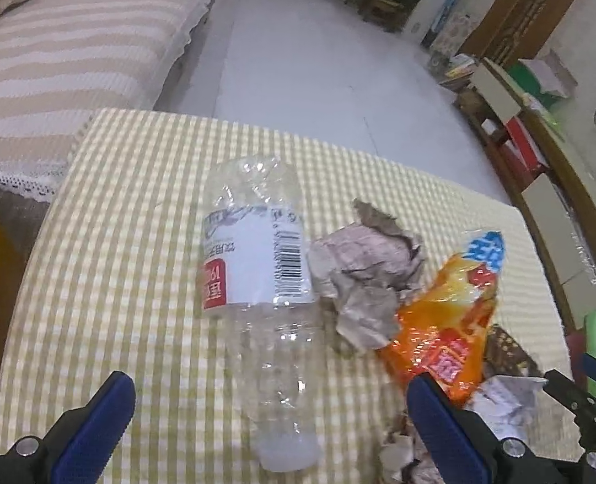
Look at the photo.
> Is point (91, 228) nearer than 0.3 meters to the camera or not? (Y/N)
Y
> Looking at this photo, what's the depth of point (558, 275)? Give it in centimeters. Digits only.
106.5
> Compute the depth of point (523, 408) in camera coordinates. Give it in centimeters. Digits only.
16.1
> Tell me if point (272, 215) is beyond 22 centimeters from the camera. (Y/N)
N
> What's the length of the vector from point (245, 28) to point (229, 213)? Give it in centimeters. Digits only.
178.8
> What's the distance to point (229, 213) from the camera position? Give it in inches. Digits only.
6.7
